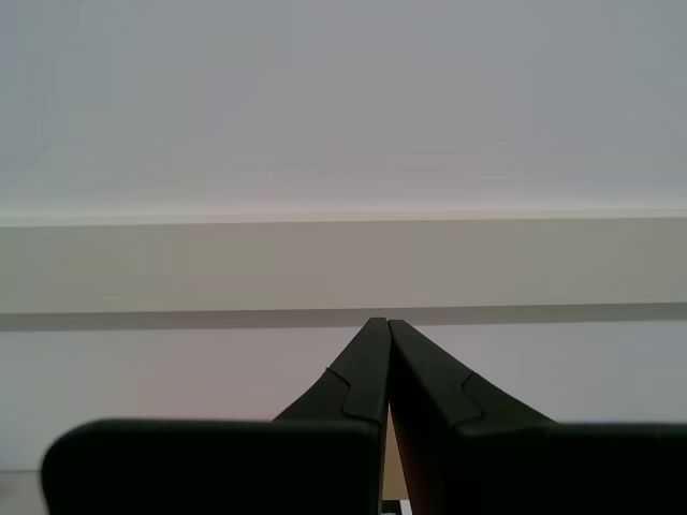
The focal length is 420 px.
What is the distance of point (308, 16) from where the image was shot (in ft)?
1.245

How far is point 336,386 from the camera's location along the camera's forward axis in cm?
6.7

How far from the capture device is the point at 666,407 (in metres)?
0.535

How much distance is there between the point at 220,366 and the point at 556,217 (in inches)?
17.04

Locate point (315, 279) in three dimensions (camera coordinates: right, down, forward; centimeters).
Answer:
(-3.8, 2.1, 44.6)

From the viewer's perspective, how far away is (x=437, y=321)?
1.591 feet

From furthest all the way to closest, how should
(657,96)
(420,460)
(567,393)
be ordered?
(567,393)
(657,96)
(420,460)

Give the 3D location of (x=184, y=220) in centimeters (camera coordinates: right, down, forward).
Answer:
(-17.3, -4.1, 43.0)

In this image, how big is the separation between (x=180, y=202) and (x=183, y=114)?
0.089 meters

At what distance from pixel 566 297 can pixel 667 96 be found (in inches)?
8.66

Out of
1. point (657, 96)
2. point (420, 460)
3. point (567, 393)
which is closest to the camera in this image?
point (420, 460)

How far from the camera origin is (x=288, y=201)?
43.7 centimetres

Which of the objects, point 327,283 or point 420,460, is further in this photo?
point 327,283

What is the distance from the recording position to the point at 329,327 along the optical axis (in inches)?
19.41

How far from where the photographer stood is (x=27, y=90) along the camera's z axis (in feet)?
1.330

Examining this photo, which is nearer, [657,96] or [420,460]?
[420,460]

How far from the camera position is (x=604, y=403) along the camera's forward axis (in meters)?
0.528

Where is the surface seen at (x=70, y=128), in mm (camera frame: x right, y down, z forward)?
(-284, -133, 416)

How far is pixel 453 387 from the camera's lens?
67 mm

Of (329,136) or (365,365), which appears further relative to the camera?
(329,136)

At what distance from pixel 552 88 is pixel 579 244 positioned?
158 millimetres

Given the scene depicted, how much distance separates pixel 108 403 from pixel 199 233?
1.013 ft

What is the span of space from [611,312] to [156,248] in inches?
20.33
